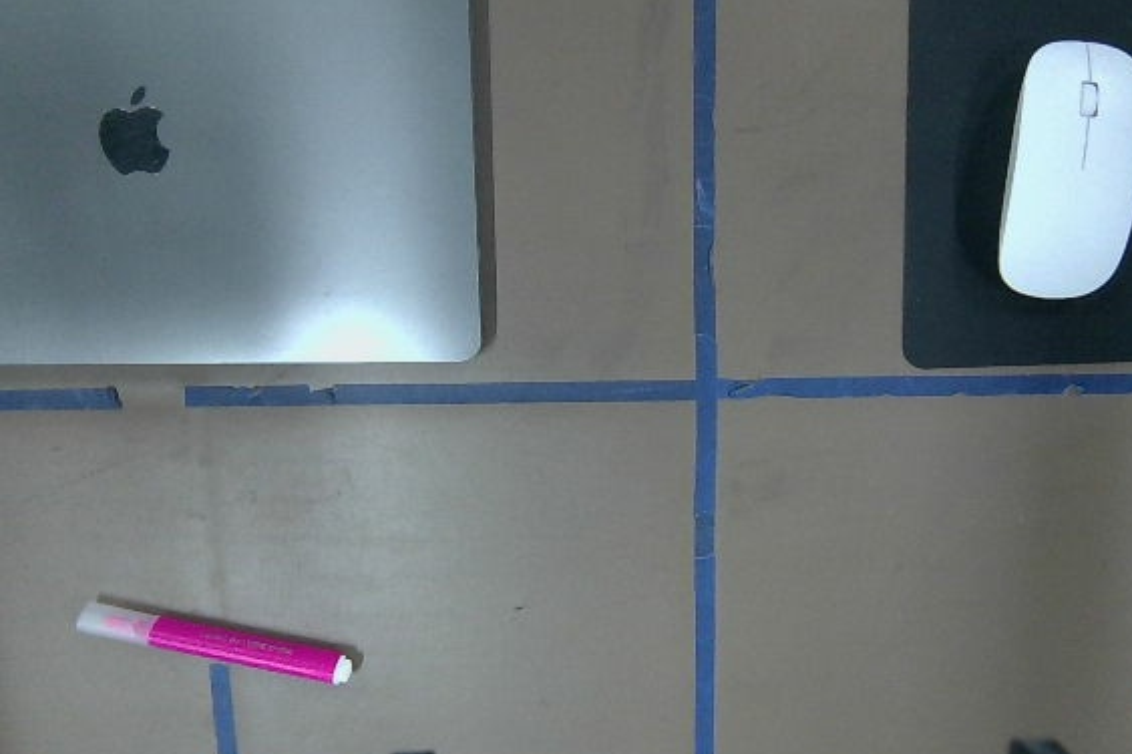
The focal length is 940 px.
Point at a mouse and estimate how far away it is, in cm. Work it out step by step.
Pixel: (1074, 171)
Opposite edges: (1058, 299), (1092, 42)
Size in the image = √((1092 − 1058)² + (299 − 42)²) = 259 px
Physical size ≈ 11.3 cm
Distance = focal length × physical size ÷ size in the image = 940 × 11.3 ÷ 259 = 41.0 cm
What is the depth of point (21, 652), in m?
0.47
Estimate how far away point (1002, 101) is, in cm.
42.8
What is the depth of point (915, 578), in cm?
47.1
